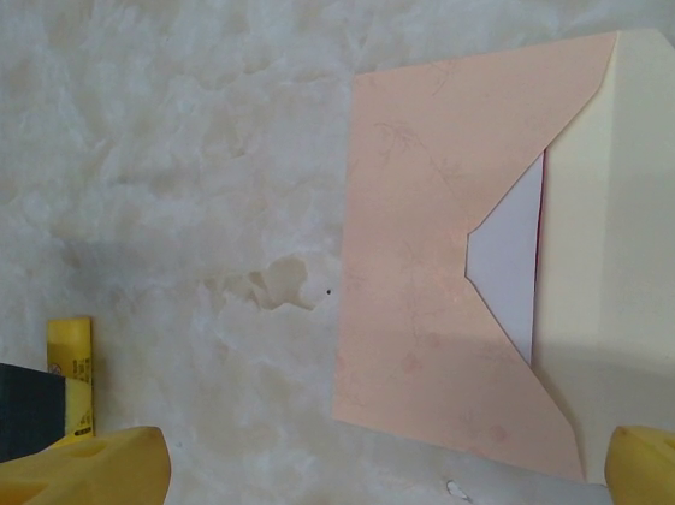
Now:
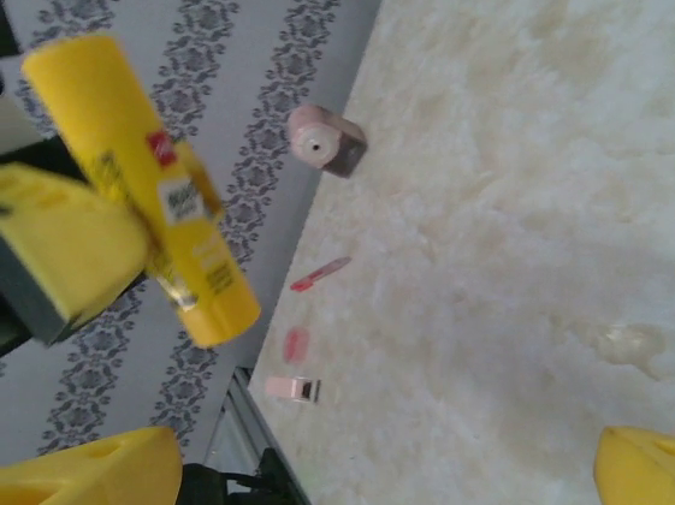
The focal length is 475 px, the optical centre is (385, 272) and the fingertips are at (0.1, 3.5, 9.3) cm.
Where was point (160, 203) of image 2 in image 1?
out of view
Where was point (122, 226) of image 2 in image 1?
out of view
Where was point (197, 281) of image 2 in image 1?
out of view
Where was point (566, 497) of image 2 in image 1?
[275, 466]
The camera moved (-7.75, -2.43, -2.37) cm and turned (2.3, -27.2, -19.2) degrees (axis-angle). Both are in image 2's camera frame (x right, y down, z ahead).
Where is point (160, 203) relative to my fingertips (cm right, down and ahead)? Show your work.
In image 1: out of view, so can't triangulate
Depth by eye ≈ 13.8 cm
Right of the camera = (x - centre x) * depth / focal length = (160 - 385) * 13.8 / 475 = -6.5 cm
Down from the camera = (y - centre y) * depth / focal length = (203 - 272) * 13.8 / 475 = -2.0 cm
Offset = (right, down, depth) - fingertips = (-6.5, -2.0, 13.8) - (0.1, 3.5, 9.3) = (-6.6, -5.5, 4.5) cm
Between the fingers? no
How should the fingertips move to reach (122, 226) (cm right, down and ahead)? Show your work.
In image 1: out of view, so can't triangulate
Depth by eye ≈ 13.4 cm
Right of the camera = (x - centre x) * depth / focal length = (122 - 385) * 13.4 / 475 = -7.4 cm
Down from the camera = (y - centre y) * depth / focal length = (226 - 272) * 13.4 / 475 = -1.3 cm
Offset = (right, down, depth) - fingertips = (-7.4, -1.3, 13.4) - (0.1, 3.5, 9.3) = (-7.5, -4.8, 4.1) cm
Between the fingers? no
